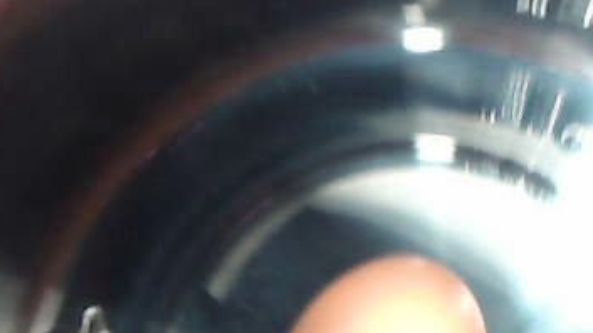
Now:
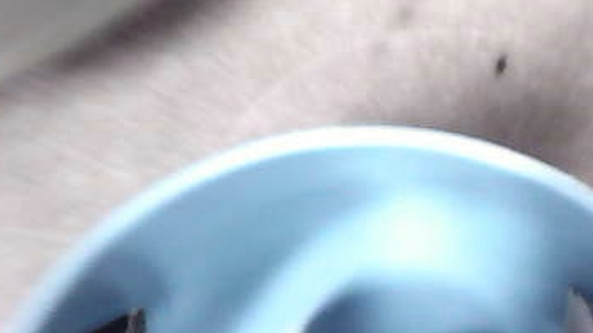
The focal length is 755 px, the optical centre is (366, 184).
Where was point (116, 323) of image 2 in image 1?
on the gripper
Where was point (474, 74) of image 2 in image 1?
out of view
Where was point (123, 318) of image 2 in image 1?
on the gripper
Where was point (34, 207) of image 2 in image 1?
out of view
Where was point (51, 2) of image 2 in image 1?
out of view
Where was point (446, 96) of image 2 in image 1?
out of view
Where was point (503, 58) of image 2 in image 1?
out of view
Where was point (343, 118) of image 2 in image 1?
out of view
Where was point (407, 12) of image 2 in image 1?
out of view
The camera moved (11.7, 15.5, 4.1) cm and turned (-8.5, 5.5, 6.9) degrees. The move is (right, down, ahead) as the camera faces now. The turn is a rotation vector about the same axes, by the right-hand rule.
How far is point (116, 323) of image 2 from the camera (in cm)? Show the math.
Same point in image 1: it moves with the camera, so can't triangulate
Estimated depth ≈ 12.0 cm
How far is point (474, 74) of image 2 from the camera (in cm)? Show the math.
Same point in image 1: out of view, so can't triangulate
Estimated depth ≈ 17.0 cm
